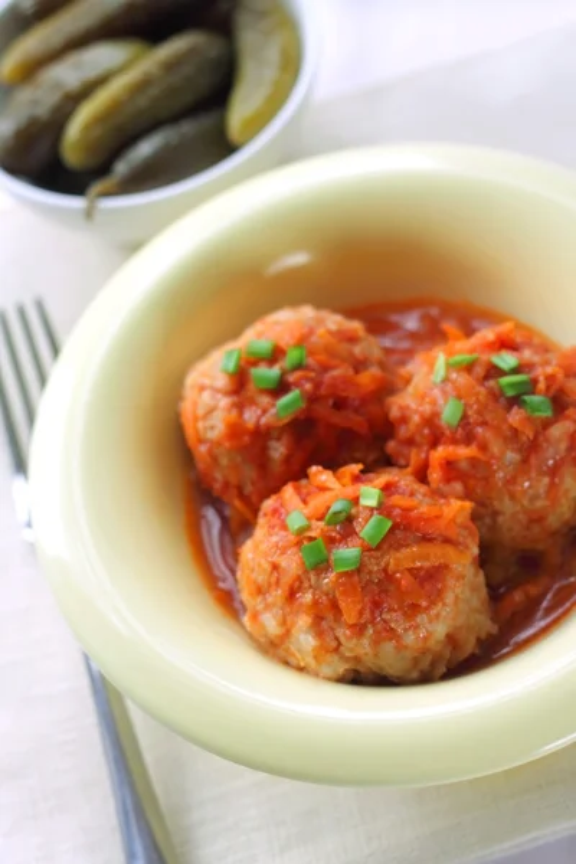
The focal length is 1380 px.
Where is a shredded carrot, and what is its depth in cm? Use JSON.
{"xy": [426, 556], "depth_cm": 30.6}
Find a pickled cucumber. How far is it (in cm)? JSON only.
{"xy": [146, 97], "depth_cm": 41.5}
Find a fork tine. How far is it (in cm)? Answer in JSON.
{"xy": [32, 344], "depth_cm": 40.6}
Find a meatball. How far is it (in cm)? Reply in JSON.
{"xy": [382, 589], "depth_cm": 30.5}
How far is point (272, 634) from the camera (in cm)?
31.4
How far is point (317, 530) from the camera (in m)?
0.31
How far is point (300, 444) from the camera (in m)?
0.34
